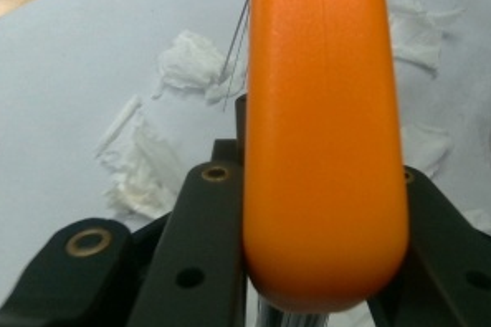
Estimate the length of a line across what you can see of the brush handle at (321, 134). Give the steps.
Physical span ≈ 2.9 cm
Endpoints: (247, 134), (397, 134)
Span in the image = 397 - 247 = 150 px
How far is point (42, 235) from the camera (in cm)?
18.7
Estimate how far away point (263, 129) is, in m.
0.07
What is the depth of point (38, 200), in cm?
19.9
